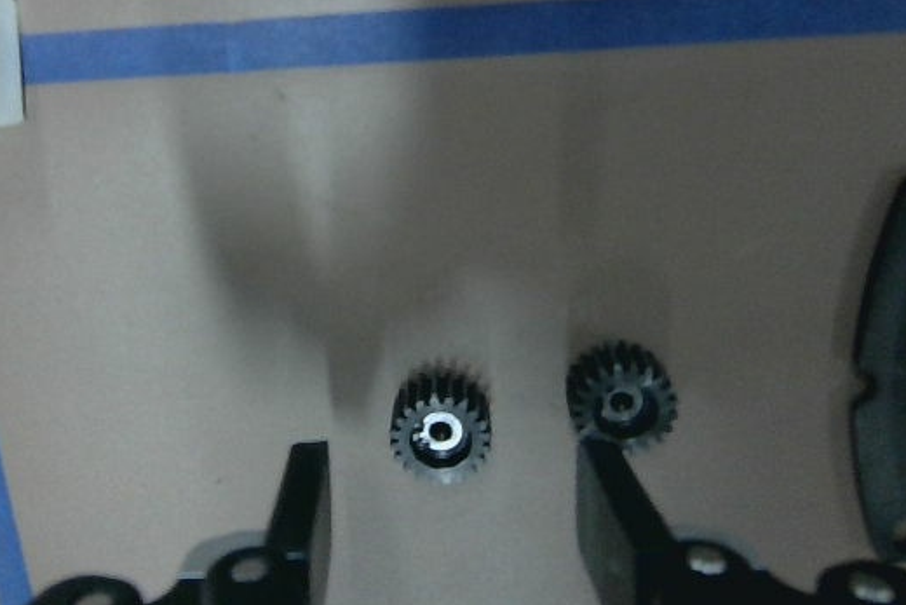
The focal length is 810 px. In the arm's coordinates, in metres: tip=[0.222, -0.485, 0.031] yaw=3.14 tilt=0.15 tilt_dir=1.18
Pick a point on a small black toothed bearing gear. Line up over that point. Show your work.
Small black toothed bearing gear: pixel (441, 410)
Going straight down, the gripper lands at: (450, 422)
Error right in the picture: about -0.002 m
Error up in the picture: about 0.004 m
Picture right, in the arm's axes = (cos(yaw), sin(yaw)) = (cos(3.14), sin(3.14)) = (-1.000, 0.002)
Picture up, in the arm's axes = (-sin(yaw), cos(yaw)) = (-0.002, -1.000)
Move = error right * picture right + error up * picture up = -0.002 * (-1.000, 0.002) + 0.004 * (-0.002, -1.000) = (0.002, -0.004) m
New position = tip + move = (0.222, -0.485) + (0.002, -0.004) = (0.224, -0.489) m
Distance to move = sqrt(0.002^2 + (-0.004)^2) = 0.004 m
Already lined up (within 0.02 m)? 0.004 < 0.02, so yes
